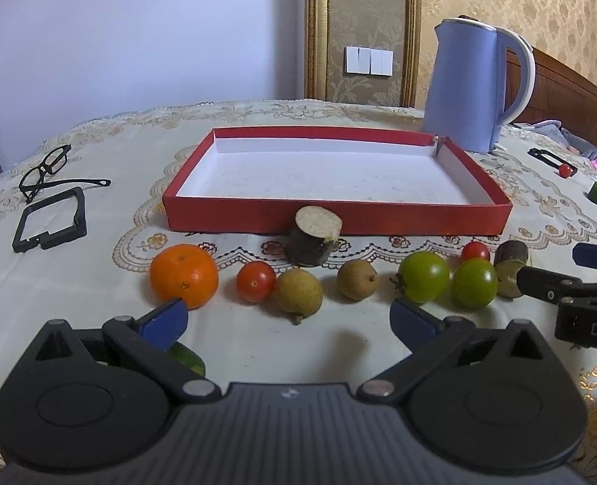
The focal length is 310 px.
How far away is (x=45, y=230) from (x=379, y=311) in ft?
1.065

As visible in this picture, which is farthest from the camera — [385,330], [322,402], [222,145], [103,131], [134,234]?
[103,131]

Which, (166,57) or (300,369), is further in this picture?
(166,57)

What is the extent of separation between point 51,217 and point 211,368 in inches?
10.60

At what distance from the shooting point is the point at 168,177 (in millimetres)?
329

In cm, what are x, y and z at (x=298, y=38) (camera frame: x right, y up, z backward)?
(0.5, 63.5, -80.8)

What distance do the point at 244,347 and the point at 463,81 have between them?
493 mm

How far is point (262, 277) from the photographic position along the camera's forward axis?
7.03 inches

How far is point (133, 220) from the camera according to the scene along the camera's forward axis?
0.258 metres

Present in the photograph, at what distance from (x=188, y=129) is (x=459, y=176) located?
1.406 feet

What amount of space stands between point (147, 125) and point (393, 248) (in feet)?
1.671

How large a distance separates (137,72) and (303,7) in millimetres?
554

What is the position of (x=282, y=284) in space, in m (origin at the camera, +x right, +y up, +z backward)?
(-0.009, -0.024, -0.171)

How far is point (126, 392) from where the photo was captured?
54 mm

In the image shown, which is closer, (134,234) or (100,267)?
(100,267)

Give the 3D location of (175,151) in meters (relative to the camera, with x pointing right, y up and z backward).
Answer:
(-0.176, 0.130, -0.403)

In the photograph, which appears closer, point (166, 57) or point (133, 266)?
point (133, 266)

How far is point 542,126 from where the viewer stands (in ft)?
3.280

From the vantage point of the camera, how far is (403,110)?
64.7 centimetres

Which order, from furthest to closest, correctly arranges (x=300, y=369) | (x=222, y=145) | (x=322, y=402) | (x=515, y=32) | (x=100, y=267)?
(x=515, y=32)
(x=222, y=145)
(x=100, y=267)
(x=300, y=369)
(x=322, y=402)

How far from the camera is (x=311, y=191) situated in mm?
299

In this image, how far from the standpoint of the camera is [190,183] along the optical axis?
0.285m

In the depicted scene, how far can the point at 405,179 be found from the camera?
1.091 feet
